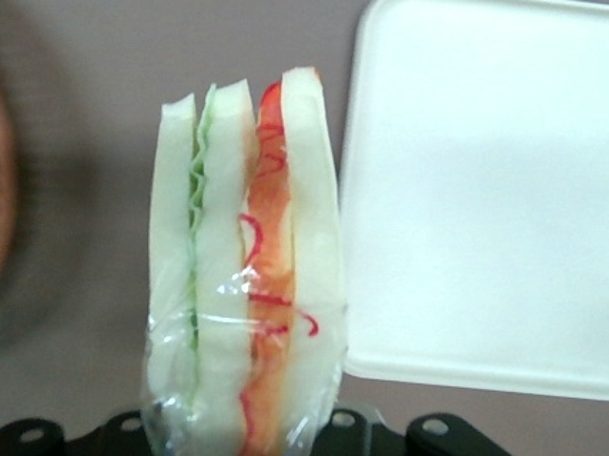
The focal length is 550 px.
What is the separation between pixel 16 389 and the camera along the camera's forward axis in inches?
16.50

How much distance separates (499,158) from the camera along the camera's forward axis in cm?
36.1

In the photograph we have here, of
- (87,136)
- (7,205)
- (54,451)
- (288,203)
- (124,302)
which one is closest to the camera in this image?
(54,451)

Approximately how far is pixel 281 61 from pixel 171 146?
0.739 feet

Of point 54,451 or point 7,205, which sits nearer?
point 54,451

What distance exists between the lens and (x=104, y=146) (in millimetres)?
367

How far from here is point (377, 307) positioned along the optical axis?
392 millimetres

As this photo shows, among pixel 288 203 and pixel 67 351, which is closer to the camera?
pixel 288 203

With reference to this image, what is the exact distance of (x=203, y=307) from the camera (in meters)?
0.12

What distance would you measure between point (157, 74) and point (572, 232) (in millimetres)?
297

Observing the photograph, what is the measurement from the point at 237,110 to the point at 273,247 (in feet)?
0.13

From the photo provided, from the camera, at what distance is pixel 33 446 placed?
10.2 centimetres

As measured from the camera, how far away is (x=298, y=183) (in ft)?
0.42

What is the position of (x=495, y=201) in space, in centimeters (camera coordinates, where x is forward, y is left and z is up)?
(36.9, -12.9, 1.8)

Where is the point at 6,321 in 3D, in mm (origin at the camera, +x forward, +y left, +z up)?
(403, 212, -66)

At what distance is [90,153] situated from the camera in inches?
14.50

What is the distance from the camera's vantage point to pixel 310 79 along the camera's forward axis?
14.6 centimetres

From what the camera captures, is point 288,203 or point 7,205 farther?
point 7,205

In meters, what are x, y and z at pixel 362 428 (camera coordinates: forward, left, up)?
(0.108, -0.011, -0.038)

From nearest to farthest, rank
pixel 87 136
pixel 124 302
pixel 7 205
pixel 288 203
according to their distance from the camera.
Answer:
pixel 288 203 → pixel 7 205 → pixel 87 136 → pixel 124 302

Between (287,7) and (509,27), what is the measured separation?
141 mm

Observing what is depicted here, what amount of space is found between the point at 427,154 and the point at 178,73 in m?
0.17

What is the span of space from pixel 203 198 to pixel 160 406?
0.151ft
